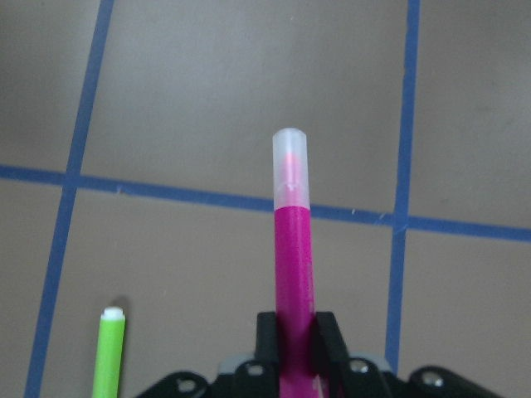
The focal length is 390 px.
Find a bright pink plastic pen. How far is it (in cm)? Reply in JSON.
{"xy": [294, 271], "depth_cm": 15.3}
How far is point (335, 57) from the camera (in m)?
0.298
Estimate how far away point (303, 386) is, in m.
0.139
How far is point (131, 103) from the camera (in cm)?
28.7
